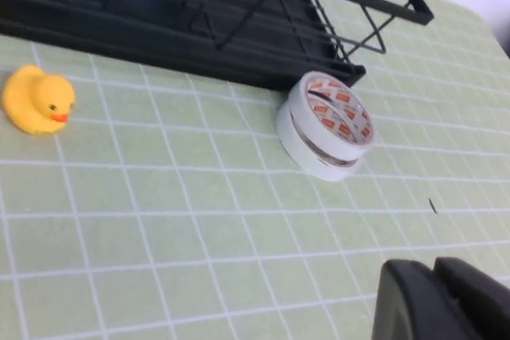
Prompt: Which thirds line could the yellow rubber duck reach without crossing the centre of the frame: left or right?
Response: Left

Prompt: Would lifting the yellow rubber duck straight up in the picture leave it on the right side of the image?
Response: No

Prompt: If pixel size alone were used to judge real size, would that method underestimate or overestimate the yellow rubber duck relative to the tape roll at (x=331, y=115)?
Response: Overestimate

